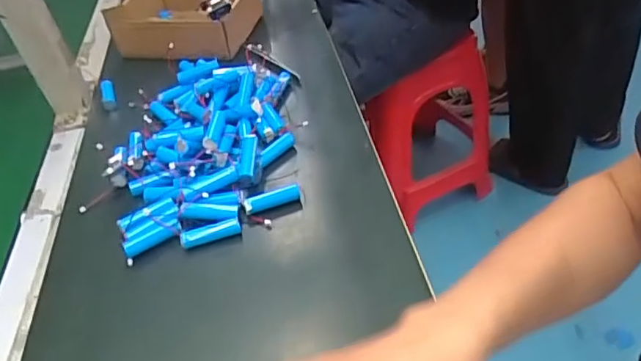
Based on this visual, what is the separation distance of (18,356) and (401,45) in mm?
888

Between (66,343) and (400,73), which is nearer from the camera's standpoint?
(66,343)

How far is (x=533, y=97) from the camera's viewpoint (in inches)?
49.73

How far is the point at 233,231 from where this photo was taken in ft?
1.508

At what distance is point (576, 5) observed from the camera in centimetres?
110.8

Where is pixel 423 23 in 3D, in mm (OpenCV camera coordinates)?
(211, -322, 1104)

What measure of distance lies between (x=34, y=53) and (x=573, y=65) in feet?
3.600

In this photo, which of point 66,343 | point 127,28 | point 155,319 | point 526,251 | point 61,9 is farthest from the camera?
point 61,9

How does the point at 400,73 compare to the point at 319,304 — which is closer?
the point at 319,304

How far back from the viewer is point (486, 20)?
1.215 metres

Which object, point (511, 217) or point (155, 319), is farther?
point (511, 217)

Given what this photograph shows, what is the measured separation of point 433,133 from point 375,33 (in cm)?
58.6

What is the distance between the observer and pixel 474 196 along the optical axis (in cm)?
137.8

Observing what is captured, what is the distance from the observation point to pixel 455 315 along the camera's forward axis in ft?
0.956

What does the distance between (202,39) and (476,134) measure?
85.7cm

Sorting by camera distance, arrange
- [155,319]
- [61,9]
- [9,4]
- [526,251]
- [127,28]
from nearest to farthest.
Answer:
[526,251] → [155,319] → [9,4] → [127,28] → [61,9]

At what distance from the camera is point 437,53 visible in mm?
1162

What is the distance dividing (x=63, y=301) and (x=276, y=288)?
0.199 m

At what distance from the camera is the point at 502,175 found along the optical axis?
1427 millimetres

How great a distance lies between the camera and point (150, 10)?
2.579 feet

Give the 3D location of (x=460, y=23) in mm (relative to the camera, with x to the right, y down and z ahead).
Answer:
(302, -338, 1166)

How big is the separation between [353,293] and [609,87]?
1.058 metres

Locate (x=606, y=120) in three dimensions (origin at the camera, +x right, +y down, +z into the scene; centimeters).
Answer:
(74.7, -15.6, 141.2)
